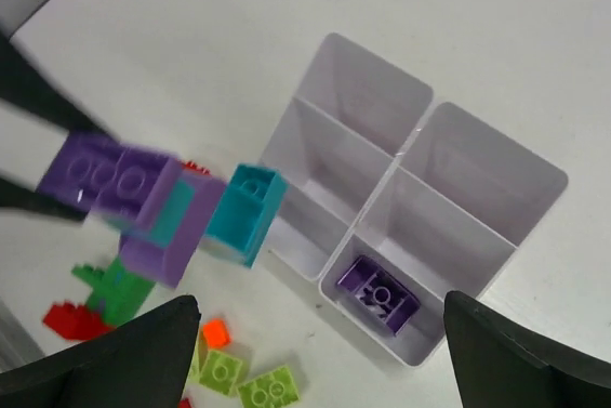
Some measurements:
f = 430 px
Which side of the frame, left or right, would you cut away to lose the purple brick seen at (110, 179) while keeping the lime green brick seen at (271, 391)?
left
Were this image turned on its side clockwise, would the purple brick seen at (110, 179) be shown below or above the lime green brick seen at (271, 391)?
above
